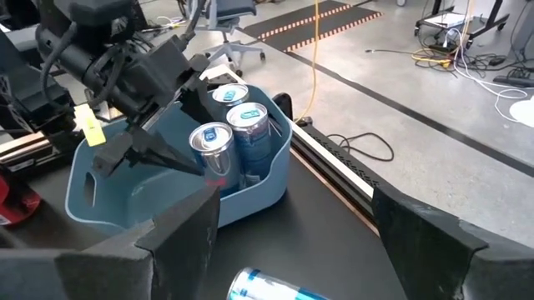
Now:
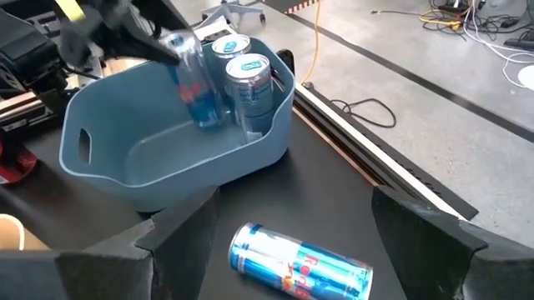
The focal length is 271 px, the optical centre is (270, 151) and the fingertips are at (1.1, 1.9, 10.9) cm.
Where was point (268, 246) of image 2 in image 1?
[266, 292]
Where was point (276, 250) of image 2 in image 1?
[274, 296]
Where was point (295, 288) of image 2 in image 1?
out of view
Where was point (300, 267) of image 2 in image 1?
out of view
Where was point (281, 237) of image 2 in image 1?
[279, 283]
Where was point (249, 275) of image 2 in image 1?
out of view
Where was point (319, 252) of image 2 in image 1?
[317, 298]
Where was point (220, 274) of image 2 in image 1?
out of view
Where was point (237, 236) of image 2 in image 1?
[235, 281]
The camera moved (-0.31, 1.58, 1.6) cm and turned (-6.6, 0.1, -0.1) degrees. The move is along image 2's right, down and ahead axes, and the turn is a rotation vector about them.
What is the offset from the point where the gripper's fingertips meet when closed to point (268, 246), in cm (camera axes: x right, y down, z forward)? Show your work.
In image 1: (266, 292)
Lens distortion: small
Corrected for the turn = (266, 292) rotated by (6.6, -0.1, 0.1) degrees = (266, 254)
Parallax in y = 254 − 246 = 8 px, too small to triangulate
Depth ≈ 26.7 cm
Right of the camera = (x − centre x) × depth ÷ focal length = (268 − 270) × 26.7 ÷ 271 = -0.2 cm
Down from the camera = (y − centre y) × depth ÷ focal length = (246 − 151) × 26.7 ÷ 271 = 9.4 cm
From the fingertips = (right, down, depth) − fingertips = (-0.2, 9.4, 26.7) − (1.1, 1.9, 10.9) = (-1.3, 7.5, 15.8) cm
If I closed now, would that point be between the fingertips? no
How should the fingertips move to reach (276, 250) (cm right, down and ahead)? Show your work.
In image 1: (274, 296)
Lens distortion: small
Corrected for the turn = (274, 296) rotated by (6.6, -0.1, 0.1) degrees = (273, 258)
Parallax in y = 258 − 250 = 8 px, too small to triangulate
Depth ≈ 26.3 cm
Right of the camera = (x − centre x) × depth ÷ focal length = (276 − 270) × 26.3 ÷ 271 = 0.6 cm
Down from the camera = (y − centre y) × depth ÷ focal length = (250 − 151) × 26.3 ÷ 271 = 9.6 cm
From the fingertips = (right, down, depth) − fingertips = (0.6, 9.6, 26.3) − (1.1, 1.9, 10.9) = (-0.5, 7.7, 15.4) cm
If I closed now, would that point be between the fingertips? no
